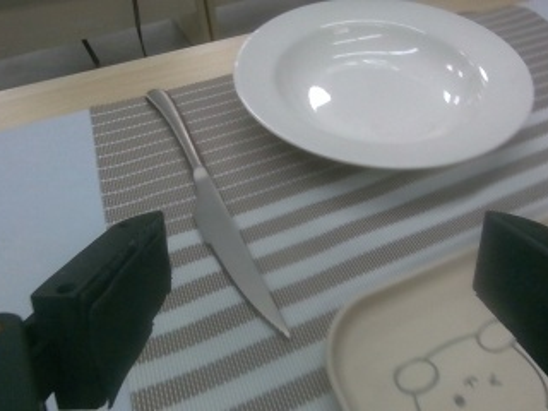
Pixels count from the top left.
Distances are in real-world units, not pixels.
point (141, 112) to point (461, 245) dist: 0.249 meters
point (0, 132) camera distance: 0.285 meters
point (295, 81) to point (43, 278) straight line: 0.218 meters
larger camera distance point (40, 256) or point (141, 112): point (141, 112)
